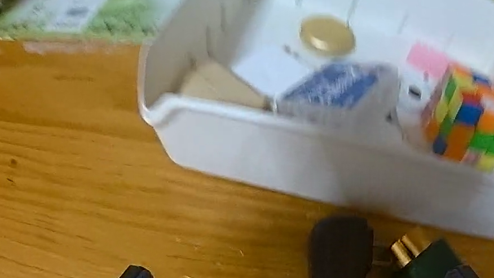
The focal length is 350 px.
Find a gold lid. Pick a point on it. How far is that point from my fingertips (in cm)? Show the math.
Where the fingertips would meet: at (294, 259), depth ≈ 13.1 cm
Gold lid: at (327, 35), depth ≈ 31.2 cm
Forward = object depth - fingertip depth = 31.2 - 13.1 = 18.1 cm
Right of the fingertips ≈ 3.1 cm
Down from the fingertips ≈ -16.2 cm
Distance = sqrt(forward^2 + right^2 + down^2) = sqrt(18.1^2 + 3.1^2 + (-16.2)^2) = 24.5 cm
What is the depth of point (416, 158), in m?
0.17
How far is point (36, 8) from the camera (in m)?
0.30
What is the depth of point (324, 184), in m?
0.21
